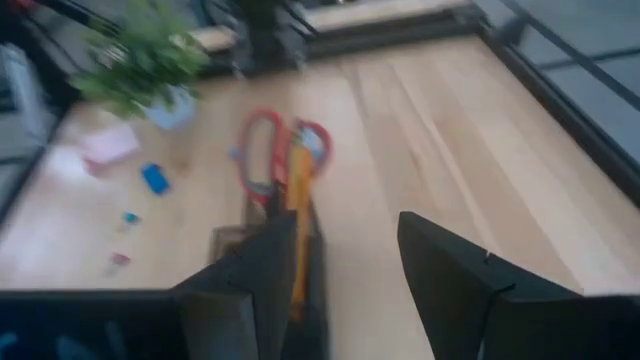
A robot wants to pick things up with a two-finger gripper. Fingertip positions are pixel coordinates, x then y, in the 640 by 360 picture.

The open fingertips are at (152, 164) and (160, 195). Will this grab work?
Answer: No

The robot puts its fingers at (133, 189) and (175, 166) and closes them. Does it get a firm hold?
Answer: Yes

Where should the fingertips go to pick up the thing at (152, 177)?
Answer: [[139, 187], [171, 170]]

